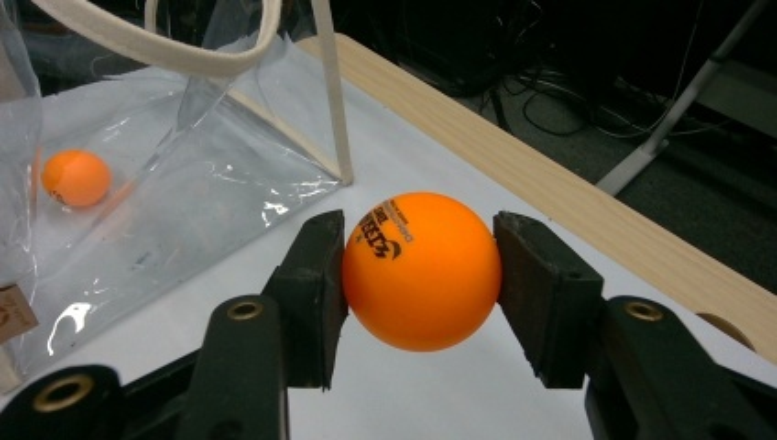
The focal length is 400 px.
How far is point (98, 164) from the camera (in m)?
0.287
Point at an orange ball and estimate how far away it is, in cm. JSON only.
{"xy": [76, 173], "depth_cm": 27.4}
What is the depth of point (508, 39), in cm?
163.3
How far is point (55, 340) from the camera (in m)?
0.229
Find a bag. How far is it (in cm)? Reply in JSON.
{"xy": [176, 209], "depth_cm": 29.9}
